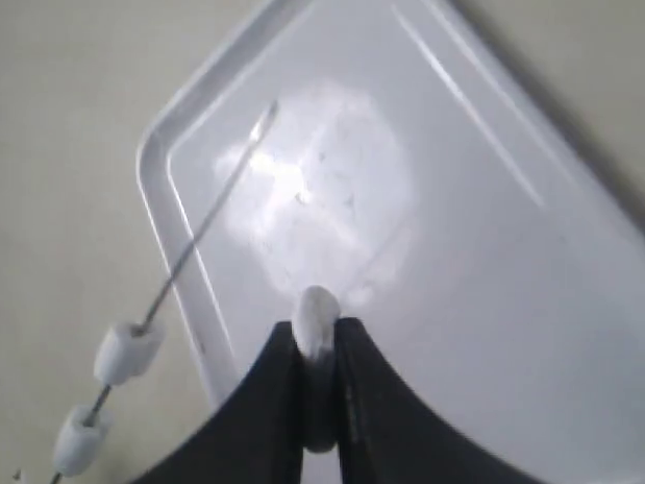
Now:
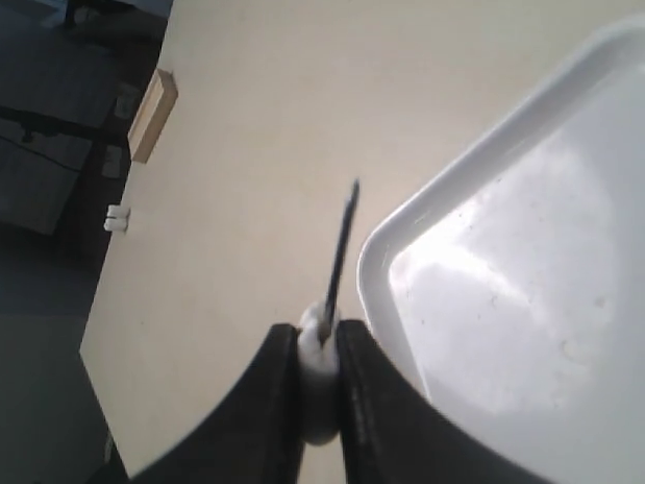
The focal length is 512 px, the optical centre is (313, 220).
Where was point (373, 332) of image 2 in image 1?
[155, 220]
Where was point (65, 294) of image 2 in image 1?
out of view
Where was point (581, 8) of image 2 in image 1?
out of view
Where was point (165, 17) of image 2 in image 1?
out of view
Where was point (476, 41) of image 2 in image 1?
out of view
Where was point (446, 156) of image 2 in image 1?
[214, 46]
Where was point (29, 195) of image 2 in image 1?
out of view
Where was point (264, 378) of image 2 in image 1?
on the gripper
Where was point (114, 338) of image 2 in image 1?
out of view
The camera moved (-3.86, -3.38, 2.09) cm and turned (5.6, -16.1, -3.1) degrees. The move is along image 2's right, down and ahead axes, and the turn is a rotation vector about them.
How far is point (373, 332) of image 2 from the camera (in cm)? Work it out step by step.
Same point in image 1: (155, 220)
Lens distortion: small
Corrected for the turn = (155, 220) rotated by (-5.6, 16.1, 3.1) degrees = (302, 265)
Disparity in x = 302 − 373 = -71 px
Pixels from centre = 302 − 313 = -11 px
Depth = (focal length × move right − pixels from centre × move ahead) ÷ disparity = (512 × (-3.86) − (-11) × 2.09) ÷ (-71) = (-1976.32 − (-22.99)) ÷ (-71) = -1953.33 ÷ (-71) = 27.5 cm
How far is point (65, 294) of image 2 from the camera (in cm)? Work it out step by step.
Same point in image 1: out of view, so can't triangulate
Depth ≈ 160.1 cm
